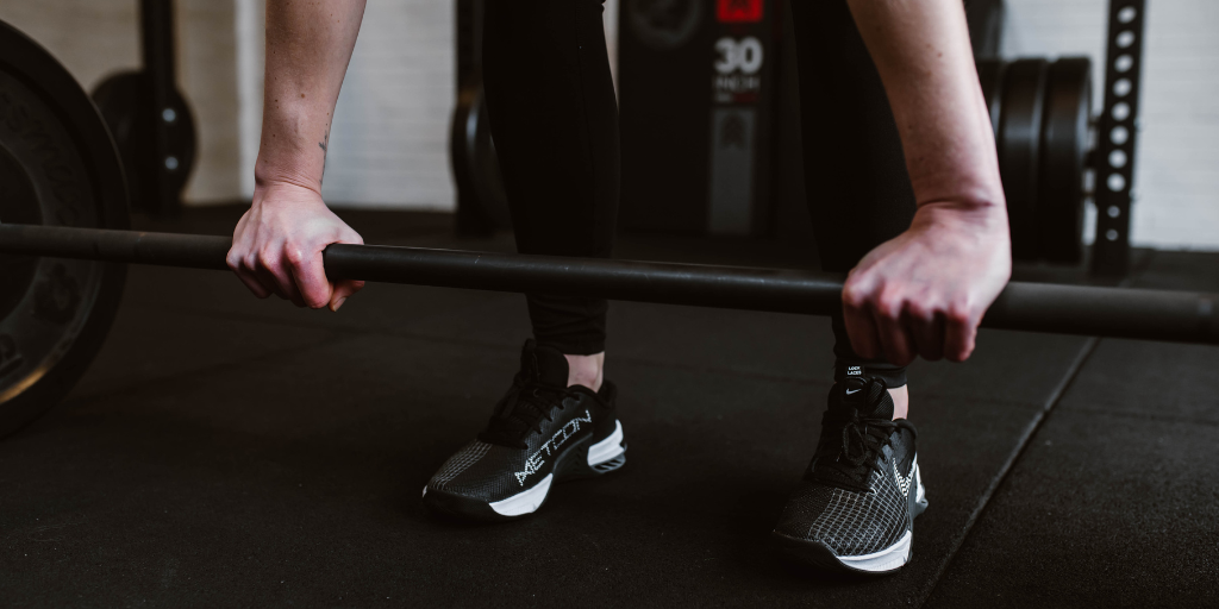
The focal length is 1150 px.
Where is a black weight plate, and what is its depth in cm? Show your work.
Position in the image: (1064, 159)
Opposite edges: (1057, 262), (1071, 57)
Apparent size = √((1071 − 1057)² + (262 − 57)²) = 205 px
Physical size ≈ 40.8 cm
Distance from the camera = focal length × physical size / apparent size = 1150 × 40.8 / 205 = 228.9 cm
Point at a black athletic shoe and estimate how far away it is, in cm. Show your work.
Position in the image: (530, 445)
Opposite edges: (438, 510), (611, 384)
Apparent size = √((611 − 438)² + (510 − 384)²) = 214 px
Physical size ≈ 20.0 cm
Distance from the camera = focal length × physical size / apparent size = 1150 × 20.0 / 214 = 107.5 cm
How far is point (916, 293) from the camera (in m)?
0.726
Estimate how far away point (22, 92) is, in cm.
121.4
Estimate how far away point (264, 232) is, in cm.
89.4
